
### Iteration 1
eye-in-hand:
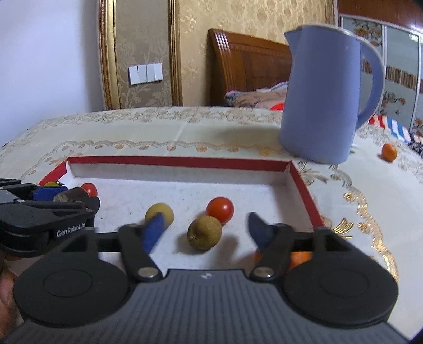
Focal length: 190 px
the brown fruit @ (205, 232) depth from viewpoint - 14.7 cm
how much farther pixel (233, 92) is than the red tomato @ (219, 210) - 89.1 cm
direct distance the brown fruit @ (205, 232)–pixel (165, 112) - 44.2 cm

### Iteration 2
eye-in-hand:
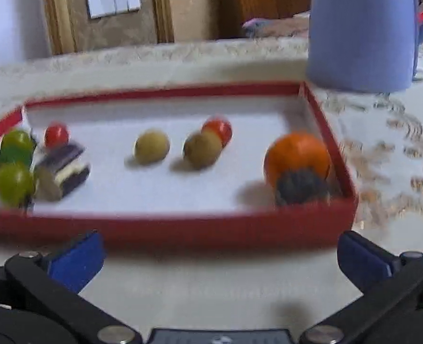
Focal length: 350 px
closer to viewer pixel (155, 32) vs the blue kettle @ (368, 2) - the blue kettle @ (368, 2)

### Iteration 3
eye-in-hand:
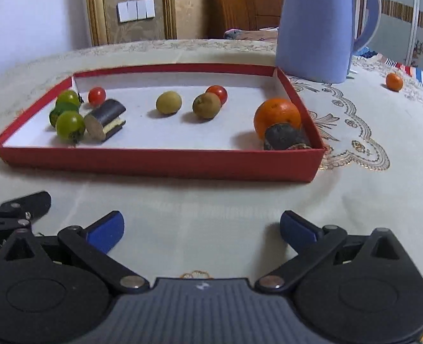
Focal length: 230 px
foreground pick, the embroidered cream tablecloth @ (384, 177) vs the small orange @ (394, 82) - the embroidered cream tablecloth
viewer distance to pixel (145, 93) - 30.7 cm
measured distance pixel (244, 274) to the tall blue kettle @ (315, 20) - 39.0 cm
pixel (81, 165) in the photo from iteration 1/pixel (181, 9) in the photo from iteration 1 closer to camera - pixel (81, 165) in the photo from iteration 1

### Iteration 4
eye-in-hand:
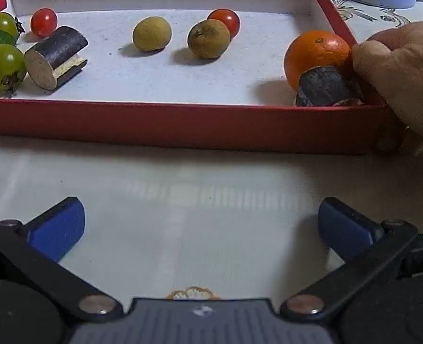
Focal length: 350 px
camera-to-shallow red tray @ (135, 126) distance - 16.9 cm
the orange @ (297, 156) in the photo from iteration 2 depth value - 21.8 cm
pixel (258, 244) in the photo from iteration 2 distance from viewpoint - 19.2 cm
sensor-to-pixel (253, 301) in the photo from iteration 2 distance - 17.2 cm
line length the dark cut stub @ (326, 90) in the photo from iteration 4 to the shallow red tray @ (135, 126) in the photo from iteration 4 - 9.8 cm
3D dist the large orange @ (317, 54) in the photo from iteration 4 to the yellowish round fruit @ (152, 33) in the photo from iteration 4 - 11.9 cm
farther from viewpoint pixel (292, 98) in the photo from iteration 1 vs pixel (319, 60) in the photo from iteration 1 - pixel (292, 98) in the photo from iteration 1
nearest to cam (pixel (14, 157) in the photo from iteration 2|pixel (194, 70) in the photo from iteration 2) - pixel (14, 157) in the photo from iteration 2
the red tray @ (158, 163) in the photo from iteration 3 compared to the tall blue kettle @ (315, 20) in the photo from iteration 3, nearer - the red tray
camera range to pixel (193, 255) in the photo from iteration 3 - 13.7 cm
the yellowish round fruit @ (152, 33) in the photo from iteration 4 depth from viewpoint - 23.6 cm
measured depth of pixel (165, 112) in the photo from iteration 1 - 52.4 cm
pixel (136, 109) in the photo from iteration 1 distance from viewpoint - 57.1 cm
